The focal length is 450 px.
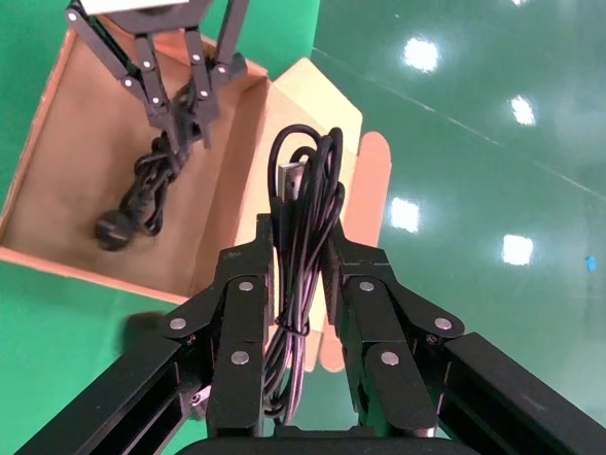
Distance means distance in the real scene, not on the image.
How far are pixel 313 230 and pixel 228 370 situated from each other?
6.7 cm

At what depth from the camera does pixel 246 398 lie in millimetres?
76

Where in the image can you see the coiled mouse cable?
[300, 234]

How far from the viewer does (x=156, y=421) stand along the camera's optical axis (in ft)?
0.288

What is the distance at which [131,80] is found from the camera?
0.940 ft

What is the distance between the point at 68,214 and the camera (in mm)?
368

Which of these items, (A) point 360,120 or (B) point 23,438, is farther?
(A) point 360,120

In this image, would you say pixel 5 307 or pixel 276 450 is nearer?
pixel 276 450

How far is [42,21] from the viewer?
37.0cm

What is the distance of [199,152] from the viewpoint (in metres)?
0.442

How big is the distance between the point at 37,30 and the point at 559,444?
1.468 ft

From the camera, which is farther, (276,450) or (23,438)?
(23,438)

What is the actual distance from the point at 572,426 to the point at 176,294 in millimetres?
381

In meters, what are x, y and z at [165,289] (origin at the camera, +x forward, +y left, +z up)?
(0.412, 0.130, -0.058)

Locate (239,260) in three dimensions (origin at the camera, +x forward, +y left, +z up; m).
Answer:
(0.123, 0.018, -0.009)

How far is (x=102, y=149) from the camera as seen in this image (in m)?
0.389

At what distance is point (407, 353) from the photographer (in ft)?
0.294

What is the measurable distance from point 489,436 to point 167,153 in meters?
0.337
